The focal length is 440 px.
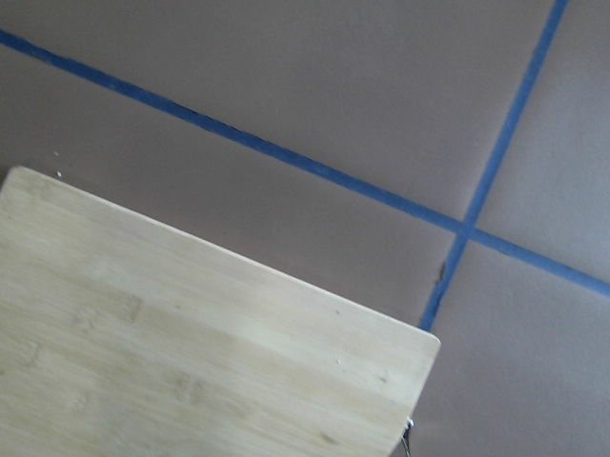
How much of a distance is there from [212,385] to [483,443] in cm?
21.8

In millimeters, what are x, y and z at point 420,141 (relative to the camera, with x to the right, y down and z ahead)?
(90, -67, 346)

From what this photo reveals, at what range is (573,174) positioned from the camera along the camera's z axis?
1.164 ft

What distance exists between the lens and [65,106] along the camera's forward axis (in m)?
0.326

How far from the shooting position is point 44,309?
1.032ft

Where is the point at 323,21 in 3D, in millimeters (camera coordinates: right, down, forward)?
(13, -159, 341)

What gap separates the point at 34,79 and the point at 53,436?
26.1cm

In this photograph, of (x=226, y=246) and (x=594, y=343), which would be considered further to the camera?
(x=594, y=343)

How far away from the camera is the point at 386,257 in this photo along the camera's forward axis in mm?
343

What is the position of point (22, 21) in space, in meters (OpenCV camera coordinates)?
(-0.210, -0.153, 0.324)

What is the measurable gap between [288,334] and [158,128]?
0.599 feet

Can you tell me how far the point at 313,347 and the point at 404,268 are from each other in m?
0.093

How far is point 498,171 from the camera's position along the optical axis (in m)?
0.350

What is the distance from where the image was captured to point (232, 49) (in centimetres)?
33.6

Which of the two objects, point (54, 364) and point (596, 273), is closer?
point (54, 364)

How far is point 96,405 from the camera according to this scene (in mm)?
317

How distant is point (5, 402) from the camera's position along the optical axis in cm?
31.4

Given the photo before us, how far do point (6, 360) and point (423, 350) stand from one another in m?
0.304

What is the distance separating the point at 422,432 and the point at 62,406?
0.269 metres

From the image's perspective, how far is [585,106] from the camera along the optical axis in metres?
0.356

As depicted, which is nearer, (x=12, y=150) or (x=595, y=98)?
(x=12, y=150)
